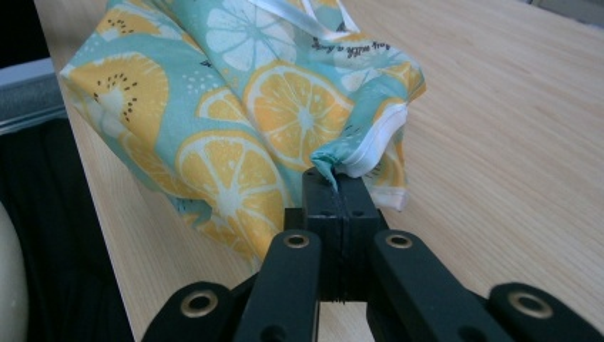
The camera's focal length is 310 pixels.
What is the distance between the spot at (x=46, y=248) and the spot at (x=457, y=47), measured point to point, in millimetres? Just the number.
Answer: 454
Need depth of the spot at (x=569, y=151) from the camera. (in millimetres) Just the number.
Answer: 247
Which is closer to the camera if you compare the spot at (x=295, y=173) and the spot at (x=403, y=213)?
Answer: spot at (x=295, y=173)
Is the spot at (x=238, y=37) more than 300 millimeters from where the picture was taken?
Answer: no
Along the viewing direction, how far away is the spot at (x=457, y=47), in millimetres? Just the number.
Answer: 358
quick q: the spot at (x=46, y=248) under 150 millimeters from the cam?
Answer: no
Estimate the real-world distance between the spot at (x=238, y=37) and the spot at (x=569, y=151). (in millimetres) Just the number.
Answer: 269
